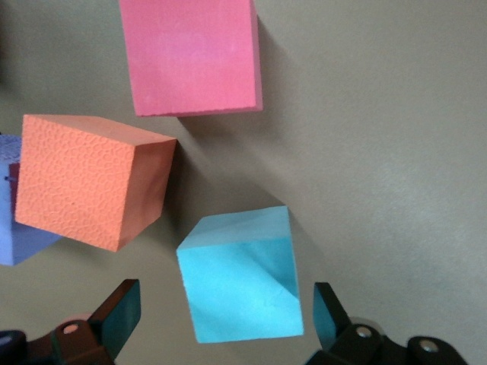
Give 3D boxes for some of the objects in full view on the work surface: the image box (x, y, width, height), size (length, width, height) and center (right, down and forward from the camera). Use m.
1. pink cube: [16, 115, 160, 136]; [0.061, 0.060, 0.064]; [-0.083, -0.005, 0.182] m
2. light blue cube: [177, 206, 127, 137]; [0.060, 0.059, 0.061]; [0.002, 0.052, 0.185] m

